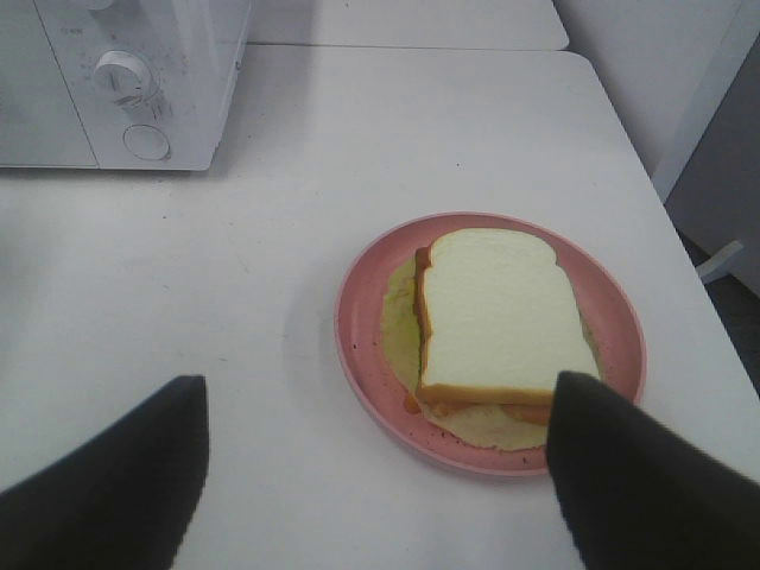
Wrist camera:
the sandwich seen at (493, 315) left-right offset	Right 7.7 cm
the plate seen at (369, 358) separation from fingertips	28.9 cm
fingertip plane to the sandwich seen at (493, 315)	23.9 cm
